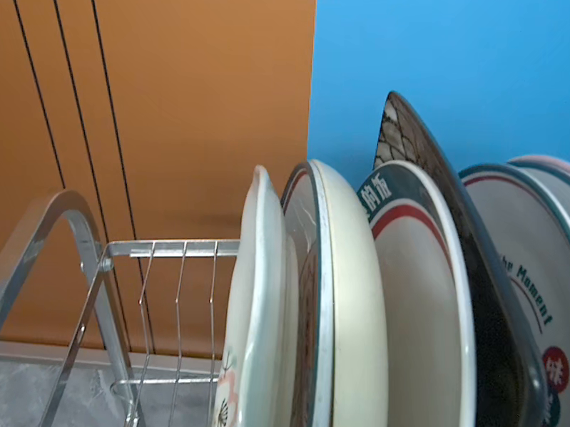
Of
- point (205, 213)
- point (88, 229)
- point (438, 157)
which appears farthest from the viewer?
point (205, 213)

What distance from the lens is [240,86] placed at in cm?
47.0

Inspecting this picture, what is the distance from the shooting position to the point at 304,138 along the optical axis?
497 mm

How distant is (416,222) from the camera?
0.812 feet

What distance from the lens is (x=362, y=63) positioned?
445mm

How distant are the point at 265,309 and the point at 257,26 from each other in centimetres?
32.3

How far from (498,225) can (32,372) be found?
2.100ft

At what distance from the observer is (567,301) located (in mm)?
205

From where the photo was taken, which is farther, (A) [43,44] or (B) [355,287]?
(A) [43,44]

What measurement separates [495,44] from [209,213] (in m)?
0.344

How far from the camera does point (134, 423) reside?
455 mm

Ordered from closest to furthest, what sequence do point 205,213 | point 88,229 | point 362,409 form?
point 362,409 < point 88,229 < point 205,213

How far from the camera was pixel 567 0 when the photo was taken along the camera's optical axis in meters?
0.398

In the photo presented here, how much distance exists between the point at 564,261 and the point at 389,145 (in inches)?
4.47

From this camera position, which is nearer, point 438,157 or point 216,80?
point 438,157

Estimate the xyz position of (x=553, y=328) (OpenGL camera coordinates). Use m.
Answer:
(0.121, -0.048, -0.214)

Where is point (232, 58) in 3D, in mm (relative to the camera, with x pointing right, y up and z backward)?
(-49, 139, -454)

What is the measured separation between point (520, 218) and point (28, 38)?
17.95 inches

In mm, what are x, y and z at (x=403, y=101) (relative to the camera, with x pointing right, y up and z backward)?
(63, 56, -251)

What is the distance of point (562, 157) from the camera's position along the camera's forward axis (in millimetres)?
483

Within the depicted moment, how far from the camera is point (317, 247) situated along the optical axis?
0.183 m

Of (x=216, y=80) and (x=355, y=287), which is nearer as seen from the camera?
(x=355, y=287)

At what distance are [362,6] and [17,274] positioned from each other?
0.333 metres
